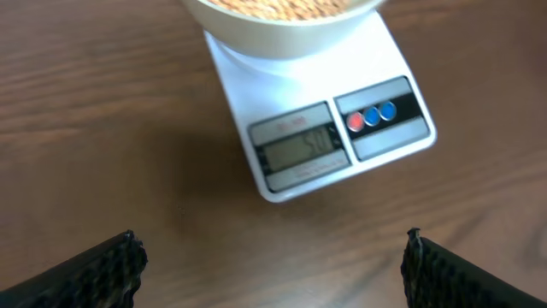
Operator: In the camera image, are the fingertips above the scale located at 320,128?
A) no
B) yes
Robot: A) no
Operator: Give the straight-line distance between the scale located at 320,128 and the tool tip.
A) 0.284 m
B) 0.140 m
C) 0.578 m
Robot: B) 0.140 m
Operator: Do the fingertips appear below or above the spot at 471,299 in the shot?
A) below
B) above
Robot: B) above
